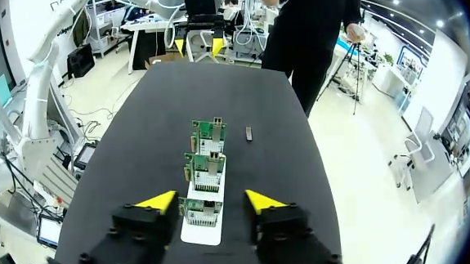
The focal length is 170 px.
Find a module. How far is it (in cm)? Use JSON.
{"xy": [207, 140], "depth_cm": 34.6}
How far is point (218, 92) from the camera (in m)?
0.633
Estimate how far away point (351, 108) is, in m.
2.055
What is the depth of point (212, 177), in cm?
30.7
